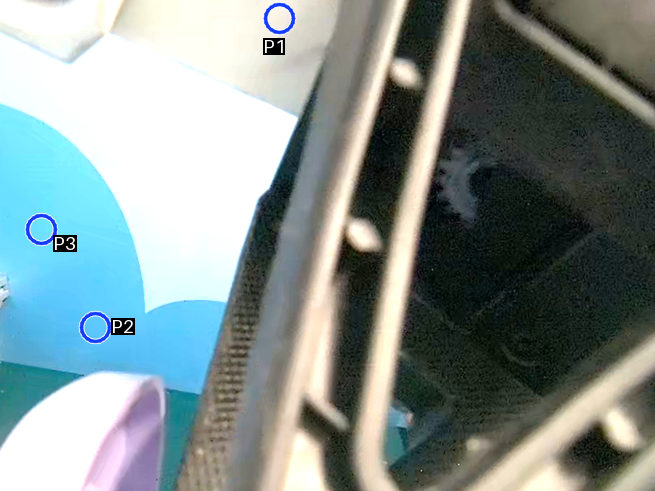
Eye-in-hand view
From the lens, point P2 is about 0.72 m away.
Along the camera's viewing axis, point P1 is 0.10 m out.
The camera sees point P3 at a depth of 0.68 m.
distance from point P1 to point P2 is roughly 0.71 m
